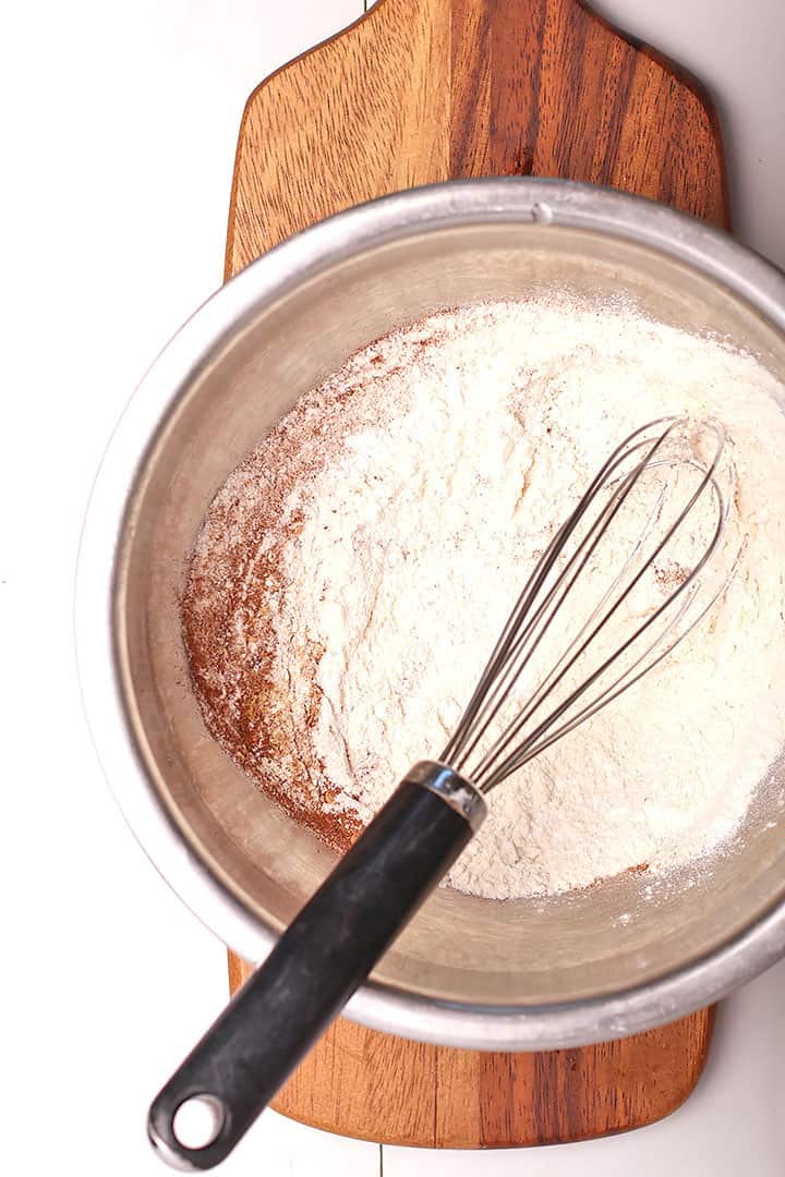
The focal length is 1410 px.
In reality, the black whisk handle is 21mm wide.
A ruler laid along the black whisk handle would read about 114mm.
The black whisk handle has a depth from the camera of 333mm.
